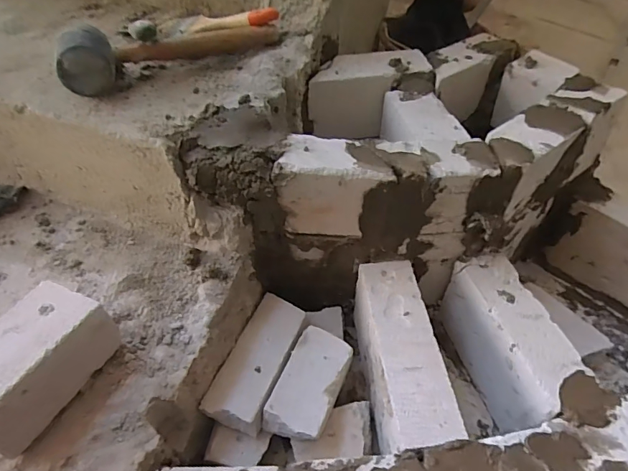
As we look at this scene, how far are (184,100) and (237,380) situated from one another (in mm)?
373

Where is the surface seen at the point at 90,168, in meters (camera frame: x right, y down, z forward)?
(-0.304, -0.091, 0.590)

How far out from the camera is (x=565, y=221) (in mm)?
749

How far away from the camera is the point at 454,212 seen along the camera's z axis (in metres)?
0.576

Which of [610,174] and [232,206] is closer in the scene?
[232,206]

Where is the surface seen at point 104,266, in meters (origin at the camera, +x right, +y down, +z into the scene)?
(-0.289, 0.042, 0.600)

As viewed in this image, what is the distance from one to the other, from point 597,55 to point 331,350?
1.404 m

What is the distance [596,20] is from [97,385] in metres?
1.909

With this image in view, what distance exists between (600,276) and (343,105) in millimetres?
535

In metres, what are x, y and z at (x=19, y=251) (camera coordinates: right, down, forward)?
(-0.412, 0.023, 0.608)

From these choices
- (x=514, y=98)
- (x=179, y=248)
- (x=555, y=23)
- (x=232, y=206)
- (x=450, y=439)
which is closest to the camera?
(x=450, y=439)

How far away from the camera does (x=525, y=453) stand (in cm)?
46.3

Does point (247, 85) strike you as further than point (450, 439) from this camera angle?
Yes

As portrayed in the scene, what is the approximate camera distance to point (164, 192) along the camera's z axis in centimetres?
56.8

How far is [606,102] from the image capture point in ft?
2.032

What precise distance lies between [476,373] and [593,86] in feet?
1.531

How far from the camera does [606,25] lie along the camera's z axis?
1.540 metres

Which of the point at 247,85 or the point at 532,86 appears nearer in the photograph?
the point at 247,85

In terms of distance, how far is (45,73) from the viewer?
0.604 meters

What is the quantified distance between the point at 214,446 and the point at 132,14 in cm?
70.2

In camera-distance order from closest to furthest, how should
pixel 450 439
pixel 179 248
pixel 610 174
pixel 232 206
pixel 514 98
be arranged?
1. pixel 450 439
2. pixel 232 206
3. pixel 179 248
4. pixel 514 98
5. pixel 610 174

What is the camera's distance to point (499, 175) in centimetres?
53.5

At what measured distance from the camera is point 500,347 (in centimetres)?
57.7
